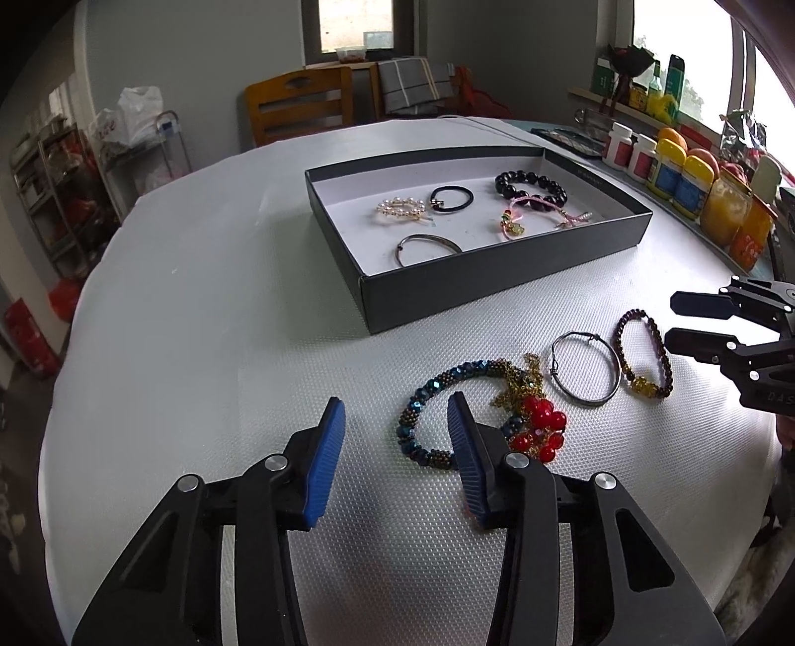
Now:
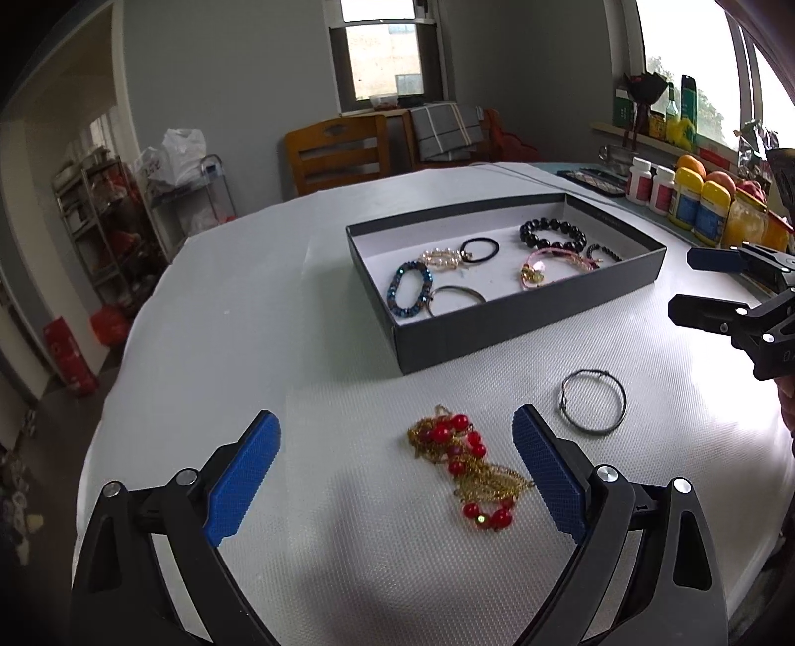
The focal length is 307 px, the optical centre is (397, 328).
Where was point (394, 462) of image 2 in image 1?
[366, 441]
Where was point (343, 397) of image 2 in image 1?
[302, 363]
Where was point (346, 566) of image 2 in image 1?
[321, 568]
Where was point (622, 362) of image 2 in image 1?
[611, 326]
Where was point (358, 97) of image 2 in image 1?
[324, 50]
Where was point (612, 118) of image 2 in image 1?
[591, 84]
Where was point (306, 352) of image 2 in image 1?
[259, 311]
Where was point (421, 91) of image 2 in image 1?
[391, 46]
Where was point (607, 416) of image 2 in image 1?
[601, 384]
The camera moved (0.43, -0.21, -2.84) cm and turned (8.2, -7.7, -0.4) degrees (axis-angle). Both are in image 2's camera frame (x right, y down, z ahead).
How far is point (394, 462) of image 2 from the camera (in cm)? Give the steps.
In image 1: (366, 441)
Lens distortion: too large to triangulate
Depth by eye ≈ 15.1 cm
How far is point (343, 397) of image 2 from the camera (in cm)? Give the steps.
In image 1: (302, 363)
Lens distortion: small
Without the rotation = (302, 363) rotated by (-8.2, 7.7, 0.4) degrees = (343, 406)
Disparity in y = 406 − 397 = 9 px, too small to triangulate
Depth by eye ≈ 18.7 cm
